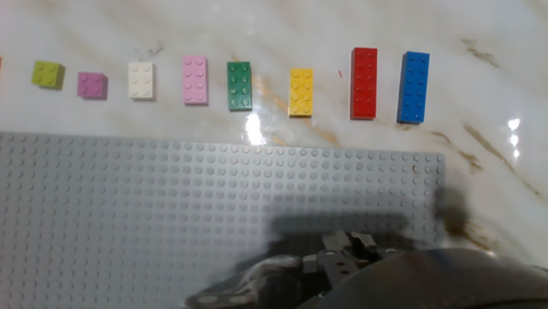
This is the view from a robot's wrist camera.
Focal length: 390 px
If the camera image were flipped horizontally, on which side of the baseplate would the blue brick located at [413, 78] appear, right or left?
left

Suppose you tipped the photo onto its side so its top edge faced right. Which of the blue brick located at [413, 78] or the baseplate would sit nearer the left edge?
the baseplate

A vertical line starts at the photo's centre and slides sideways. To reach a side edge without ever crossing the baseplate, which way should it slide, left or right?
right

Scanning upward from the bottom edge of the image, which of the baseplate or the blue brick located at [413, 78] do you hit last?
the blue brick

